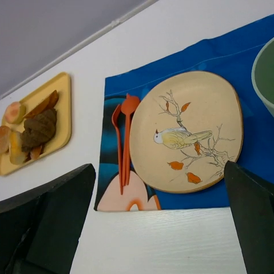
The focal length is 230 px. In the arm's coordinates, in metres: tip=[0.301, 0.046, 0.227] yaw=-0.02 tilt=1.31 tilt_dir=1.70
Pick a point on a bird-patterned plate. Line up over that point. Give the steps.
Bird-patterned plate: pixel (185, 132)
Where the gripper would land: (237, 201)
Error right in the picture ≈ -0.066 m
Error up in the picture ≈ 0.115 m
Picture right, in the arm's axes = (cos(yaw), sin(yaw)) = (cos(-0.02), sin(-0.02)) = (1.000, -0.020)
Picture up, in the arm's axes = (-sin(yaw), cos(yaw)) = (0.020, 1.000)
Move = error right · picture right + error up · picture up = -0.066 · (1.000, -0.020) + 0.115 · (0.020, 1.000) = (-0.064, 0.116) m
New position = tip + move = (0.301, 0.046) + (-0.064, 0.116) = (0.237, 0.162) m
Length of the move = √((-0.064)² + 0.116²) = 0.132 m
Lined up already (within 0.02 m)? 0.132 ≥ 0.02, so no
